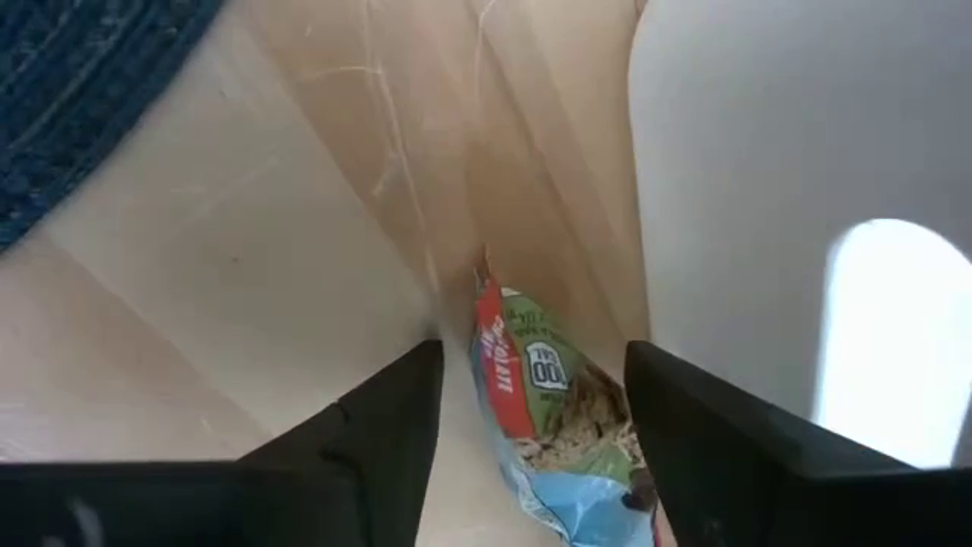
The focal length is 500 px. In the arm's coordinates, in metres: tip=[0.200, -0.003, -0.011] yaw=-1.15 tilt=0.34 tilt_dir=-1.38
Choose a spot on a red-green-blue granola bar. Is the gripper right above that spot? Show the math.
Red-green-blue granola bar: pixel (542, 398)
Going straight down, the gripper lands at: (534, 361)
Offset right in the picture ≈ -0.001 m
Offset up in the picture ≈ -0.004 m
Picture right, in the arm's axes = (cos(yaw), sin(yaw)) = (cos(-1.15), sin(-1.15)) = (0.408, -0.913)
Picture up, in the arm's axes = (-sin(yaw), cos(yaw)) = (0.913, 0.408)
Move = offset right · picture right + offset up · picture up = -0.001 · (0.408, -0.913) + (-0.004) · (0.913, 0.408) = (-0.004, -0.001) m
Goal = tip + move = (0.200, -0.003) + (-0.004, -0.001) = (0.196, -0.004) m
Distance to move = √((-0.004)² + (-0.001)²) = 0.004 m
Lined up (within 0.02 m)? 0.004 < 0.02, so yes
